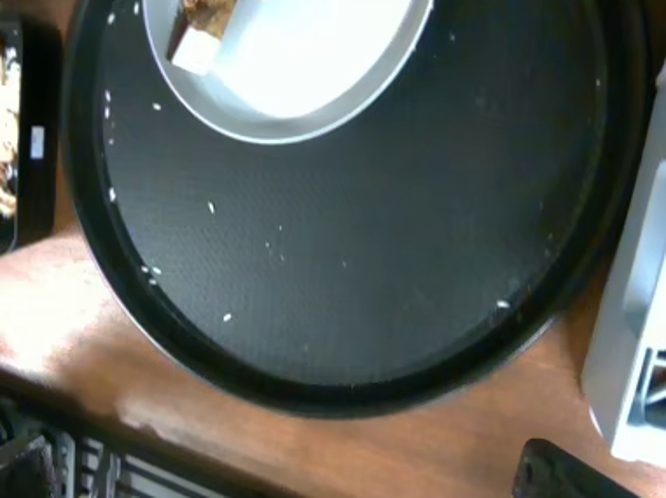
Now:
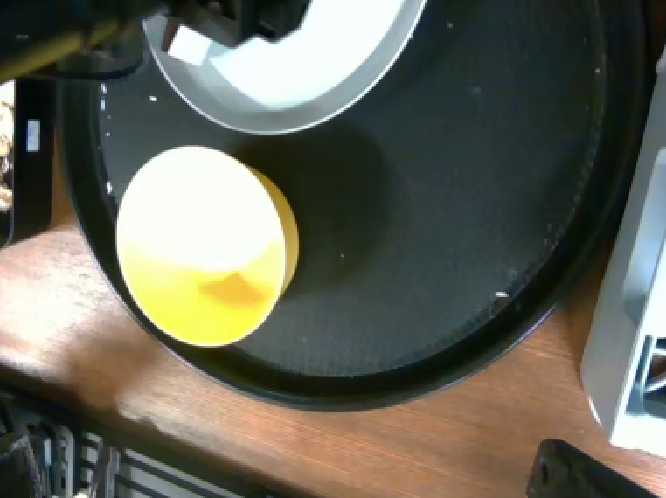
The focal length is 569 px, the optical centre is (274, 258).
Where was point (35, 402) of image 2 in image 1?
[36, 409]
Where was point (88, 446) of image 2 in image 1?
[89, 452]
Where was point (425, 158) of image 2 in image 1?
[427, 168]
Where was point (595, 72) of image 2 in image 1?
[596, 85]
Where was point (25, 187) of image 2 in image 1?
[28, 193]
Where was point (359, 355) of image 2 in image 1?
[360, 364]
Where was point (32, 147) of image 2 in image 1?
[36, 154]
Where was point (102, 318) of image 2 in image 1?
[104, 325]
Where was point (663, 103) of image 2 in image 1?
[663, 117]
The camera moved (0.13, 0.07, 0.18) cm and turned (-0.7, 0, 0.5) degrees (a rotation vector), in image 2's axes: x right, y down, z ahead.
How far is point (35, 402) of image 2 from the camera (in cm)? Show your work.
In image 1: (36, 409)
Lens distortion: small
With the camera's turn undone = (36, 409) rotated by (0.7, 0, -0.5) degrees = (38, 404)
Shift in x = 38 - 35 = 3 px, too small to triangulate
Depth ~ 48.3 cm
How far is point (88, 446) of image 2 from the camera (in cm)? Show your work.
In image 1: (89, 452)
Lens distortion: small
With the camera's turn undone = (89, 452) rotated by (0.7, 0, -0.5) degrees = (91, 446)
Shift in x = 91 - 88 = 3 px, too small to triangulate
Depth ~ 45.8 cm
